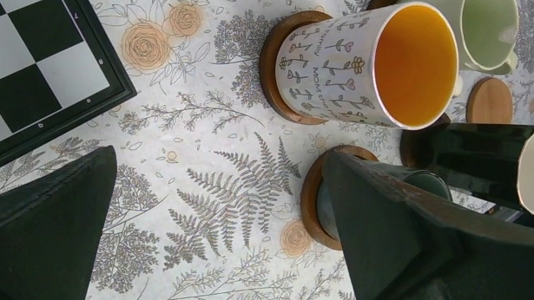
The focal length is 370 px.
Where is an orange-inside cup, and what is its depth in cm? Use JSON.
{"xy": [415, 68], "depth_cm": 29.1}
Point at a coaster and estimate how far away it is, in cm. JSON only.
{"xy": [269, 61], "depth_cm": 33.8}
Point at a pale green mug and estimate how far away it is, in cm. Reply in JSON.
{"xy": [486, 41], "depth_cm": 36.1}
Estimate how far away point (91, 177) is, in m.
0.123
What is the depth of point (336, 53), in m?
0.264
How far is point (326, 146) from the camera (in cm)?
38.5
